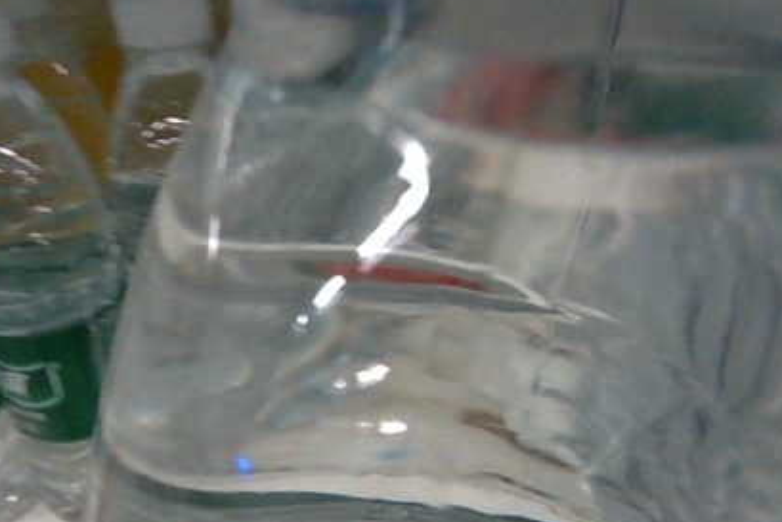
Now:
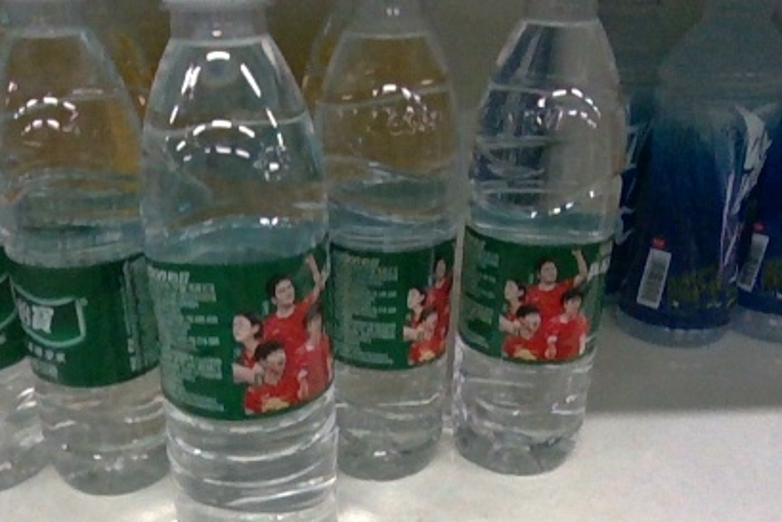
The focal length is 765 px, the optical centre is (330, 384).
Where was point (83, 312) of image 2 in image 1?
[57, 375]
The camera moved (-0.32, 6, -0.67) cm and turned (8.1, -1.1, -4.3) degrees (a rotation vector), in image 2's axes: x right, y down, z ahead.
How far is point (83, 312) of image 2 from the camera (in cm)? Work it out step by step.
Same point in image 1: (57, 375)
Lens distortion: small
Corrected for the turn = (57, 375) rotated by (-8.1, 1.1, 4.3) degrees = (69, 463)
Shift in y = 463 − 312 = 151 px
Pixels from centre = 463 − 384 = 79 px
Depth = (focal length × move down − pixels from centre × move ahead) / shift = (765 × 6 − 79 × (-0.67)) / 151 = (4590 − (-52.93)) / 151 = 4642.93 / 151 = 30.7 cm
